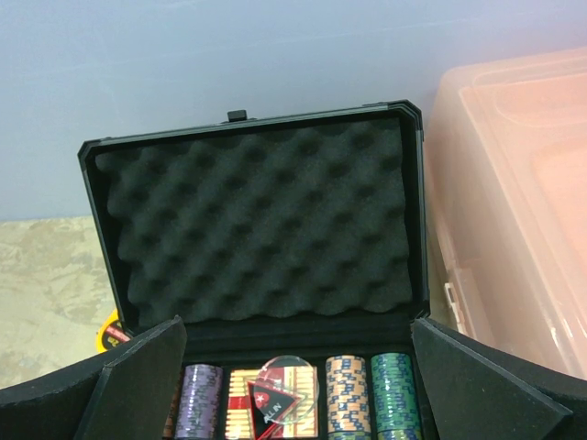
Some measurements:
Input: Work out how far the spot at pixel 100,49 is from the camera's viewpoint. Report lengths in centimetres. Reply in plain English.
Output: That's 41 cm.
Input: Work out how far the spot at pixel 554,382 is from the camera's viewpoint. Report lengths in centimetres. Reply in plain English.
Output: That's 7 cm.
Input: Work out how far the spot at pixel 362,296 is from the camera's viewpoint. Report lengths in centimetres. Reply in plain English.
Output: That's 40 cm.
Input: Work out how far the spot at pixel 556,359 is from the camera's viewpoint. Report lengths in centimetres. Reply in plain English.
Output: That's 22 cm.
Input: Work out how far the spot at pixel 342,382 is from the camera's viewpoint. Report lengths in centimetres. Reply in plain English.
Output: That's 38 cm.
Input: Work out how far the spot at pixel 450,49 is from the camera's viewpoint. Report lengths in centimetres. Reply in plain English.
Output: That's 38 cm.
